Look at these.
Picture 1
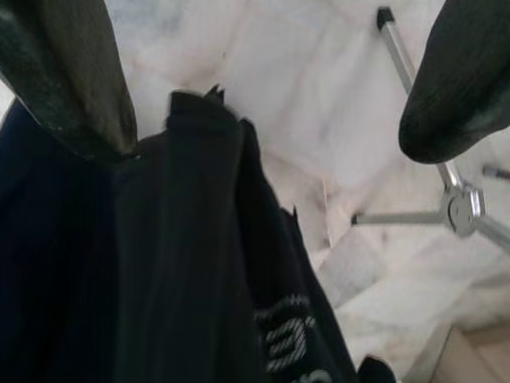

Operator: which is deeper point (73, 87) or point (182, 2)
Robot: Point (182, 2).
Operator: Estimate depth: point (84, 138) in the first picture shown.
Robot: ~8.0 cm.
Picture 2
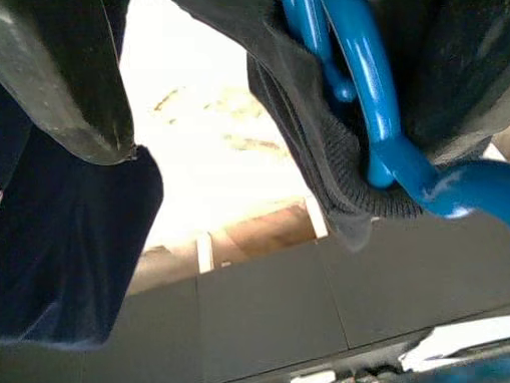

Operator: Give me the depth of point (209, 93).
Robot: ~93.6 cm.
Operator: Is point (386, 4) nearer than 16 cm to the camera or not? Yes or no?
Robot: Yes.
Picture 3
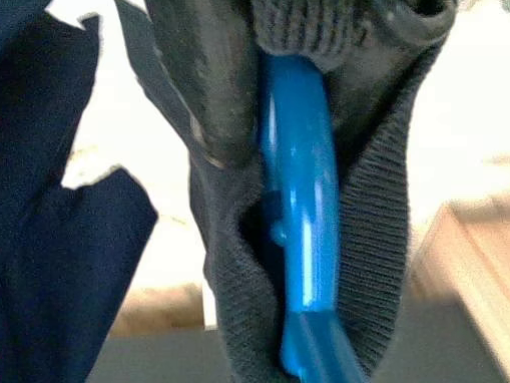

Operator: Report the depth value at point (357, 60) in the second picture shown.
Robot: ~7.1 cm.
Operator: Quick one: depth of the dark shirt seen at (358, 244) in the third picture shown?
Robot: ~8.4 cm.
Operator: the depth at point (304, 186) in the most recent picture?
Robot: ~7.0 cm.
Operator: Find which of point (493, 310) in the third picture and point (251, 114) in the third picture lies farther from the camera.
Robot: Point (493, 310) in the third picture.
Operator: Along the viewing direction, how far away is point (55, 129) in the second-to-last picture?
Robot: ~7.4 cm.
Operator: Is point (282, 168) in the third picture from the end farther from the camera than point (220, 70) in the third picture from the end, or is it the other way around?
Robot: Point (282, 168) in the third picture from the end.
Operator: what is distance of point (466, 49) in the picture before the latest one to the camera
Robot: ~6.7 cm.
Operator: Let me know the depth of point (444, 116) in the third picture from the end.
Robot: ~8.4 cm.
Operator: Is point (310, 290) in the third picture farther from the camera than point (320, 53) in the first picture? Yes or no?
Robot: No.
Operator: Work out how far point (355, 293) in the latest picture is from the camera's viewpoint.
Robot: ~8.6 cm.
